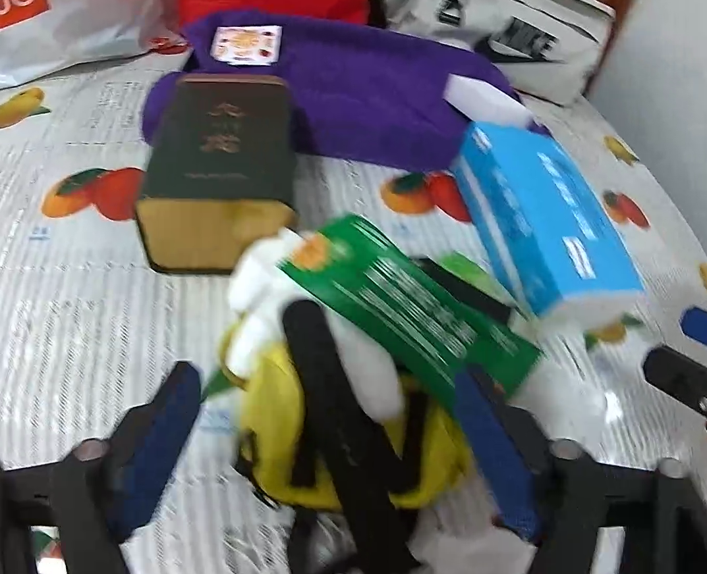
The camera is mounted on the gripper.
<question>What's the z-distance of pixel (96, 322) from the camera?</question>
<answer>18.6 centimetres, roughly.</answer>
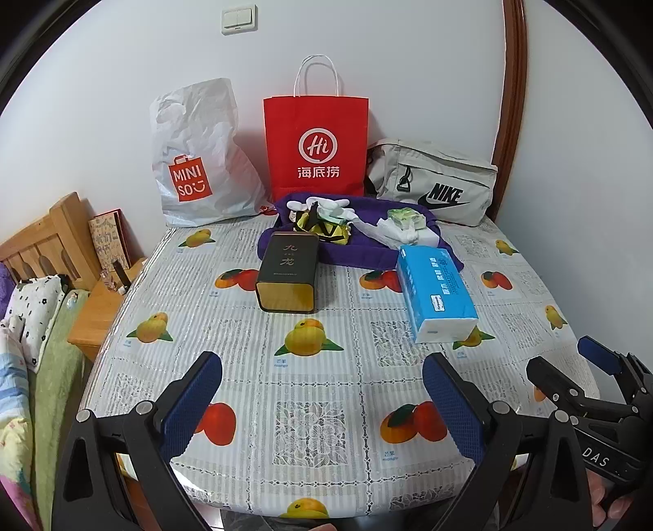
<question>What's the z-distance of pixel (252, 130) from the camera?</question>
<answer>54.8 centimetres, roughly.</answer>
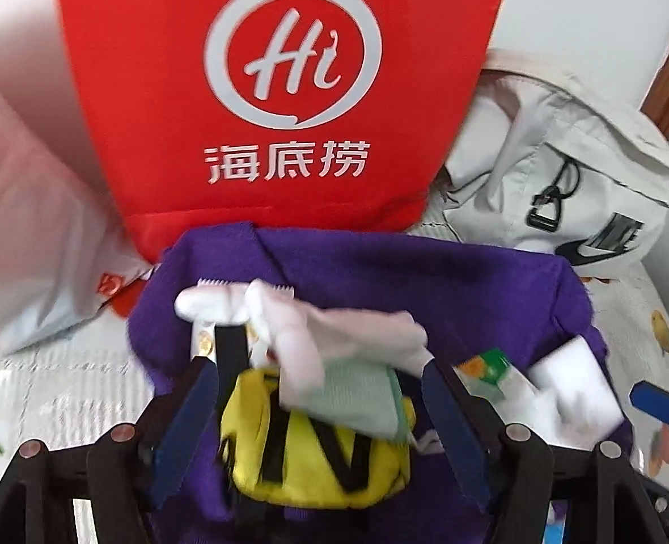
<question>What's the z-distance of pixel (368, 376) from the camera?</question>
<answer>17.9 centimetres, roughly.</answer>
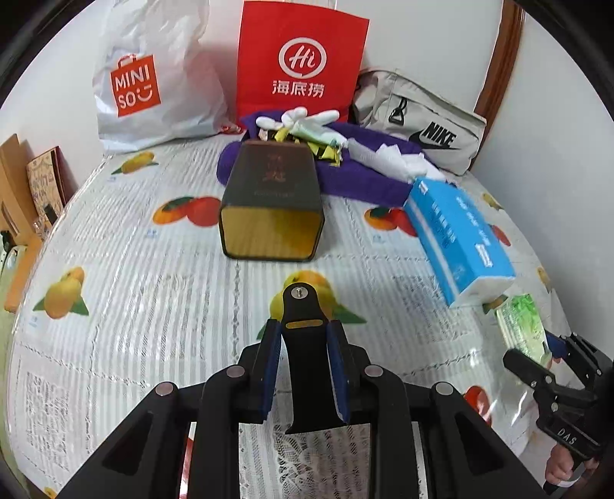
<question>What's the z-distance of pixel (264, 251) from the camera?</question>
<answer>20.1 centimetres, roughly.</answer>
